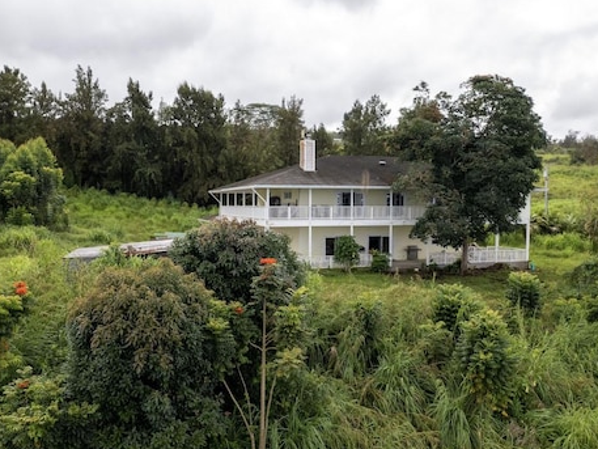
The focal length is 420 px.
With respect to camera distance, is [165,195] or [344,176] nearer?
[344,176]

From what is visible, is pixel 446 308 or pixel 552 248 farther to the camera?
pixel 552 248

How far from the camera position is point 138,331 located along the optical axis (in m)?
3.72

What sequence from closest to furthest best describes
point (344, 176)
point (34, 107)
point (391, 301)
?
point (391, 301)
point (344, 176)
point (34, 107)

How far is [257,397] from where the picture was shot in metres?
5.12

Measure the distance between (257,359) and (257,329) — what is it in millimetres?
479

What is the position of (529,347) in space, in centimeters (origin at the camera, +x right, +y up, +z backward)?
(377, -203, -712)

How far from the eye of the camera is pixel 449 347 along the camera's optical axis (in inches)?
263

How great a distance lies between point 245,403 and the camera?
5.01 metres

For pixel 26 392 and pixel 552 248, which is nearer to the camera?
pixel 26 392

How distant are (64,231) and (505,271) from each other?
18528 mm

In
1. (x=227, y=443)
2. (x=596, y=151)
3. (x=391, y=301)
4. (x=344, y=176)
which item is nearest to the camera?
(x=227, y=443)

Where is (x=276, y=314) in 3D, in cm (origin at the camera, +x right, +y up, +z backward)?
(-25, -99, -458)

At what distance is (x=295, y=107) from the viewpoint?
128 ft

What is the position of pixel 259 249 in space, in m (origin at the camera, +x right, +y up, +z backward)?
(-0.50, -0.31, -5.25)

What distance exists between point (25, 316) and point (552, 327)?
8.84 m

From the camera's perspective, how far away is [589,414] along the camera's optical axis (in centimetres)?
572

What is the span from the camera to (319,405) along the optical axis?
5273 mm

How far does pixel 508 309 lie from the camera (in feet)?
26.5

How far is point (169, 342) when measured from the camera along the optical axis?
12.6ft

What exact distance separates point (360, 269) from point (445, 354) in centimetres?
1233

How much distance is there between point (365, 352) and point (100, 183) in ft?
99.9

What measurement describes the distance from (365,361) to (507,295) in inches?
155
